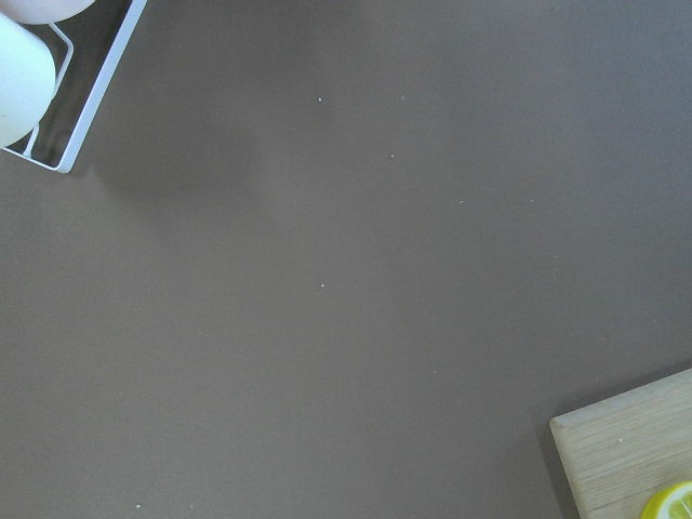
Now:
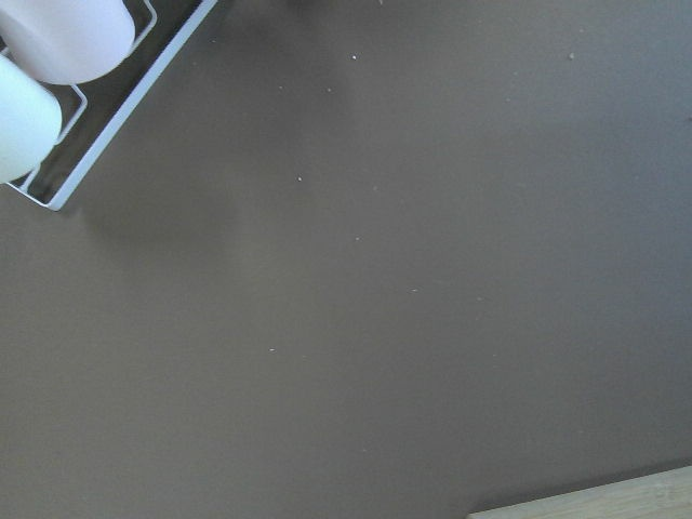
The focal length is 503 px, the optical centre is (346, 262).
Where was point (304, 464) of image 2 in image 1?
[374, 395]
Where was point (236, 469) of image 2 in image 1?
[306, 410]
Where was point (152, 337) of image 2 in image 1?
[196, 291]
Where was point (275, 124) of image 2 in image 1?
[283, 40]
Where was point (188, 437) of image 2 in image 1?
[252, 386]
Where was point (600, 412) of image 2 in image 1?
[673, 297]
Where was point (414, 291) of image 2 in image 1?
[463, 200]
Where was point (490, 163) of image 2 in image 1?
[526, 47]
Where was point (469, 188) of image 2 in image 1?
[507, 78]
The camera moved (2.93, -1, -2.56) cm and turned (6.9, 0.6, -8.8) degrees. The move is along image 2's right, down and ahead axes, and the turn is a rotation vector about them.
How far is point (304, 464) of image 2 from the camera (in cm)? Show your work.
In image 1: (374, 395)
Lens distortion: small
Without the rotation = (374, 395) rotated by (-6.9, -0.6, 8.8) degrees = (343, 464)
Shift in x = 343 − 304 = 39 px
Pixels from centre = 343 − 346 = -3 px
Depth = (focal length × move right − pixels from centre × move ahead) ÷ shift = (503 × 2.93 − (-3) × (-2.56)) ÷ 39 = (1473.79 − 7.68) ÷ 39 = 1466.11 ÷ 39 = 37.6 cm
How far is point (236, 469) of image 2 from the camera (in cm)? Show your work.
In image 1: (306, 410)
Lens distortion: small
Without the rotation = (306, 410) rotated by (-6.9, -0.6, 8.8) degrees = (271, 470)
Shift in x = 271 − 236 = 35 px
Pixels from centre = 271 − 346 = -75 px
Depth = (focal length × move right − pixels from centre × move ahead) ÷ shift = (503 × 2.93 − (-75) × (-2.56)) ÷ 35 = (1473.79 − 192) ÷ 35 = 1281.79 ÷ 35 = 36.6 cm
